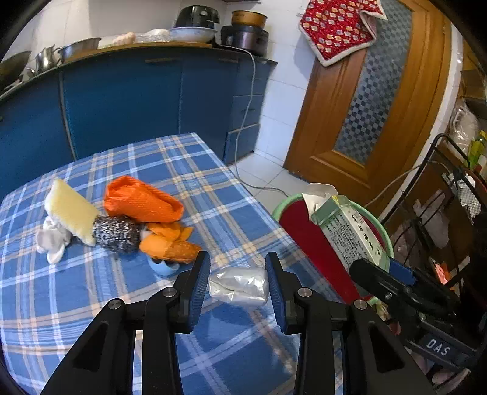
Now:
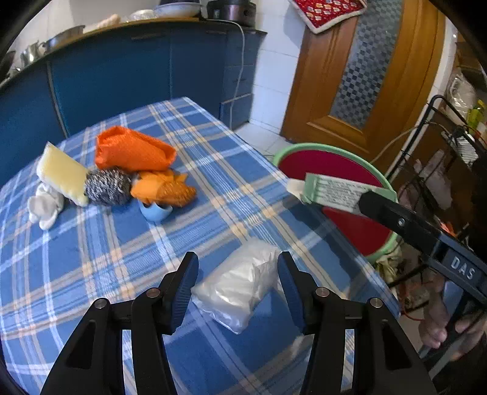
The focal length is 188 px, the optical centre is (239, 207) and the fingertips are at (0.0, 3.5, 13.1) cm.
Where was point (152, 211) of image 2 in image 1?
[161, 267]
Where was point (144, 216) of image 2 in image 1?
[152, 268]
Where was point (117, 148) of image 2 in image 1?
[126, 202]
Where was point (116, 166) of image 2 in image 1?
[125, 215]
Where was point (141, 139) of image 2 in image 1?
[150, 193]
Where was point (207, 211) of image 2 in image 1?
[211, 268]
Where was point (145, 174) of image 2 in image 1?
[152, 226]
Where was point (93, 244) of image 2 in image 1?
[101, 286]
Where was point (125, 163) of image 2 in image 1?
[134, 214]
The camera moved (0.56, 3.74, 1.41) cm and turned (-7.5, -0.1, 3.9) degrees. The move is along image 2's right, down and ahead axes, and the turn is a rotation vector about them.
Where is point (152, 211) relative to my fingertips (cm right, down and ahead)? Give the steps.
In image 1: (161, 267)
Lens distortion: too large to triangulate
Depth by eye ~ 15.4 cm
Right of the camera ~ -7.6 cm
Down from the camera ~ 0.3 cm
Offset = (right, down, depth) - fingertips = (-7.6, 0.3, 15.4) - (0.0, 3.5, 13.1) = (-7.6, -3.2, 2.3) cm
Would the fingertips close on that exact spot? no
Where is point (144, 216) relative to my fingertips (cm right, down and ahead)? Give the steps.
In image 1: (152, 268)
Lens distortion: too large to triangulate
Depth by eye ~ 16.2 cm
Right of the camera ~ -8.9 cm
Down from the camera ~ 0.8 cm
Offset = (right, down, depth) - fingertips = (-8.9, 0.8, 16.2) - (0.0, 3.5, 13.1) = (-8.9, -2.7, 3.1) cm
Would the fingertips close on that exact spot? no
